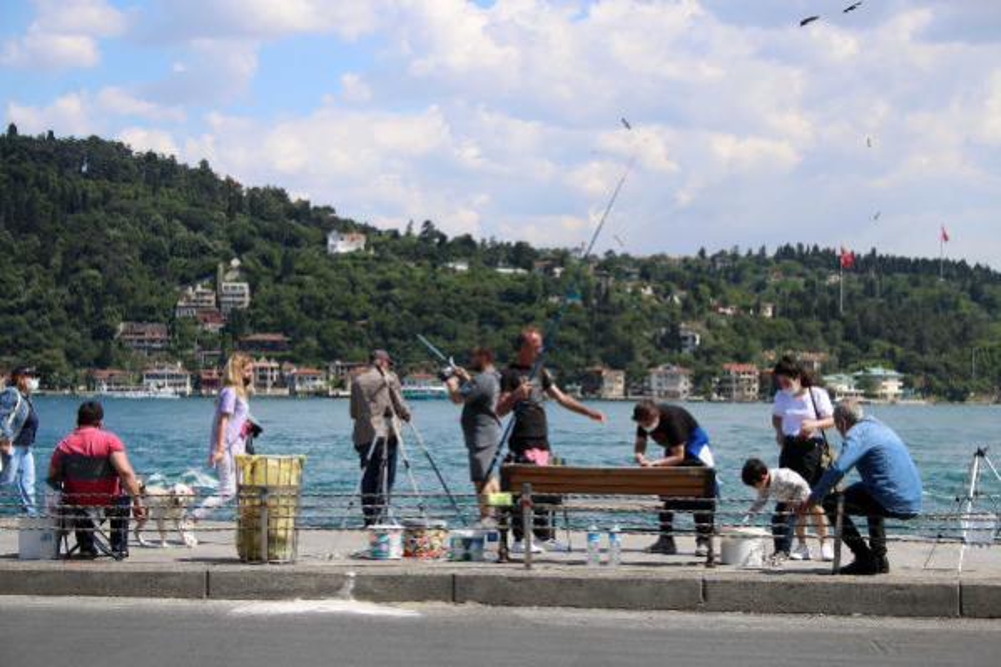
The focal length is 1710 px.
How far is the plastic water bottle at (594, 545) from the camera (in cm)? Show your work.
Endpoints: (593, 524), (593, 566)
True size ≈ 30.7 cm
Apparent size = 566 - 524 = 42 px
Depth = focal length · true size / apparent size = 1710 · 30.7 / 42 = 1249.9 cm
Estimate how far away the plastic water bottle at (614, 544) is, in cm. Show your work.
Endpoints: (614, 524), (614, 566)
True size ≈ 30.6 cm
Apparent size = 566 - 524 = 42 px
Depth = focal length · true size / apparent size = 1710 · 30.6 / 42 = 1245.9 cm
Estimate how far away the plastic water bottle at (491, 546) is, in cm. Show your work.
Endpoints: (491, 529), (491, 562)
True size ≈ 24.7 cm
Apparent size = 562 - 529 = 33 px
Depth = focal length · true size / apparent size = 1710 · 24.7 / 33 = 1279.9 cm
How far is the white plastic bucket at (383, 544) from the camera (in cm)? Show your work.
Endpoints: (385, 523), (385, 560)
True size ≈ 27.8 cm
Apparent size = 560 - 523 = 37 px
Depth = focal length · true size / apparent size = 1710 · 27.8 / 37 = 1284.8 cm
